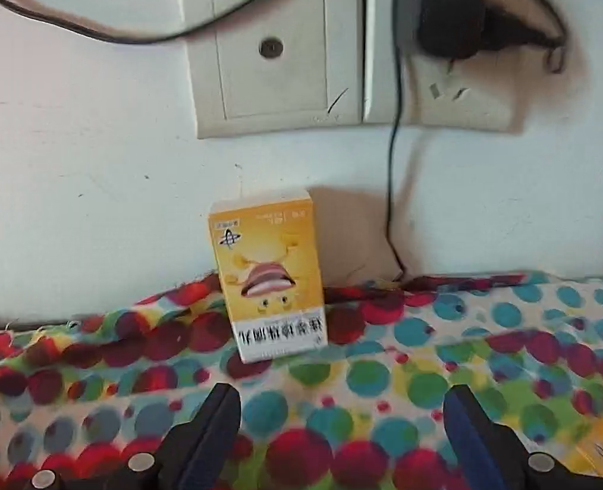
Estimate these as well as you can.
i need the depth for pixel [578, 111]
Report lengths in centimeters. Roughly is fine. Around 17 cm
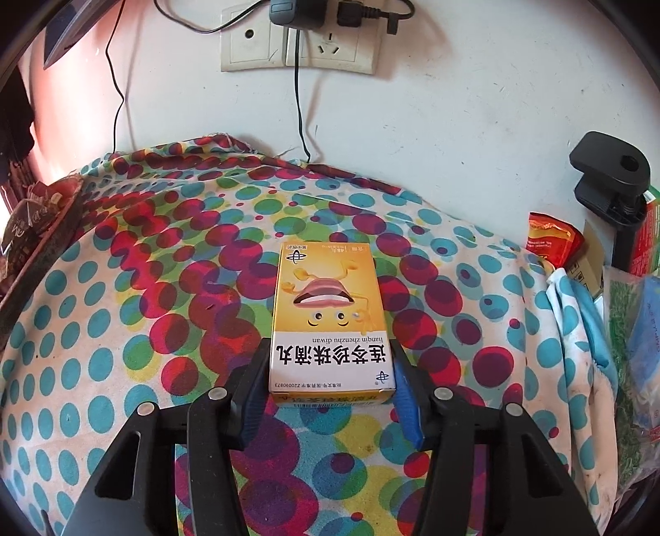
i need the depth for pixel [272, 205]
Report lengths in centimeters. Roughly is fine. Around 21 cm
